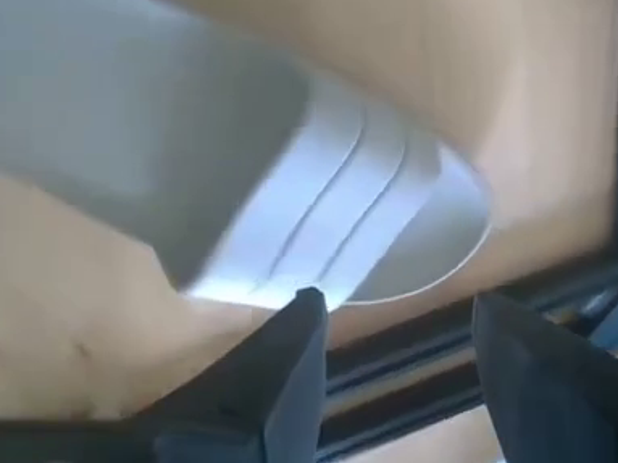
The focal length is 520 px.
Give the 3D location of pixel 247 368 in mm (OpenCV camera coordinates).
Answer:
(-8, 18, 71)

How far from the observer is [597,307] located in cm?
31.5

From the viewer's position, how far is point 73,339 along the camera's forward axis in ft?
0.864

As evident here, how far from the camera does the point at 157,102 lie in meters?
0.216

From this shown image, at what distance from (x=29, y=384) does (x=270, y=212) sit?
17.6 centimetres

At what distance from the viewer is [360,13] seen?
215 millimetres

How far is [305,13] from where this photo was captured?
0.210 meters

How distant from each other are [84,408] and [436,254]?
206mm

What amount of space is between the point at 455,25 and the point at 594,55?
7.8 centimetres

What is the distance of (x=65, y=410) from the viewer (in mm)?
284

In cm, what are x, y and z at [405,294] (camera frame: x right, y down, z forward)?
(5.4, 3.5, 28.9)

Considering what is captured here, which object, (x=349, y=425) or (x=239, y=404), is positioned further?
(x=349, y=425)

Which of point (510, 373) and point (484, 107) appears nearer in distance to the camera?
point (510, 373)

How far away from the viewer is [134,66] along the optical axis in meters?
0.207

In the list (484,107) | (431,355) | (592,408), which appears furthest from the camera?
(431,355)

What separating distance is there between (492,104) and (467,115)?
1.4 cm

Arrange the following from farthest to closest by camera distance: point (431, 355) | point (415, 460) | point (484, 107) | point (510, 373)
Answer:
point (415, 460)
point (431, 355)
point (484, 107)
point (510, 373)

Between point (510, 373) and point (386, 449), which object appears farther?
point (386, 449)

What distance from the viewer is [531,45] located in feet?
0.780

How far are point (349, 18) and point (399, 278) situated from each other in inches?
5.32

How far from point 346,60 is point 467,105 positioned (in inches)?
2.56

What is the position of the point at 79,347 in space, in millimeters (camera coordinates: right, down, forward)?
(-113, 58, 266)

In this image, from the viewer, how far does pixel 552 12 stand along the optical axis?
0.232 meters
